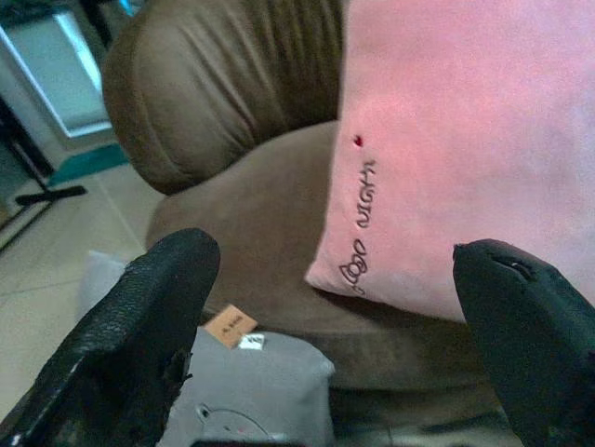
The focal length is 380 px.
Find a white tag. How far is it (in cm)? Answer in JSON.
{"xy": [251, 340], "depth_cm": 40.3}
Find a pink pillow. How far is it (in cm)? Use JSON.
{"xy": [466, 140], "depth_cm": 26.5}
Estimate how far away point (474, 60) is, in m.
0.263
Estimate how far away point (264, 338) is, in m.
0.408
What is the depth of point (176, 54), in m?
0.652
